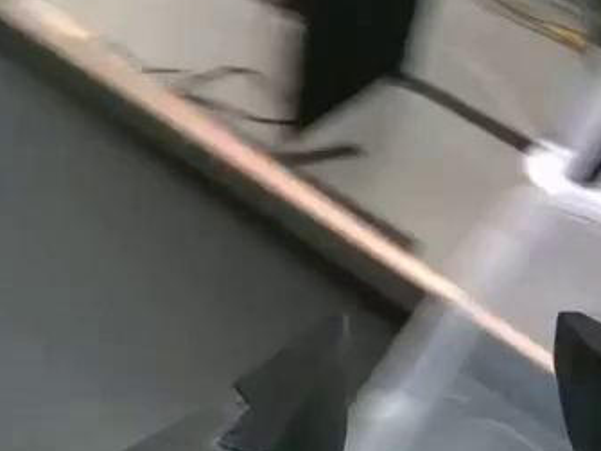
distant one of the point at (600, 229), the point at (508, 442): point at (508, 442)
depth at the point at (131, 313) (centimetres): 36
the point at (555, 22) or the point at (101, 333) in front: point at (101, 333)
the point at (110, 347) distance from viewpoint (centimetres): 35
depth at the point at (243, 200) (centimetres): 43
